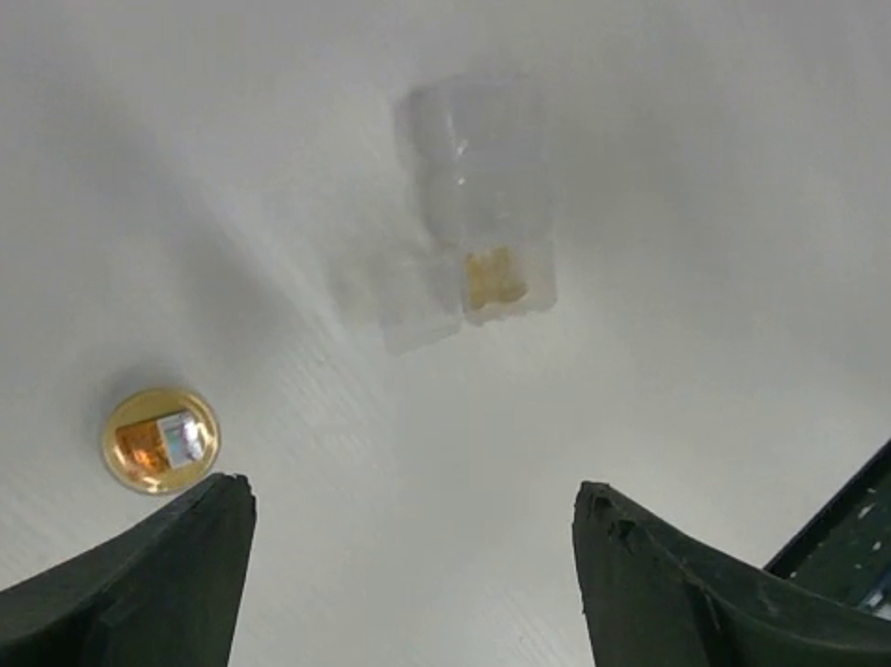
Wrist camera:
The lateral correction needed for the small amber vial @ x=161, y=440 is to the left.
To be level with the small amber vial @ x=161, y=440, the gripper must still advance 0.065 meters.
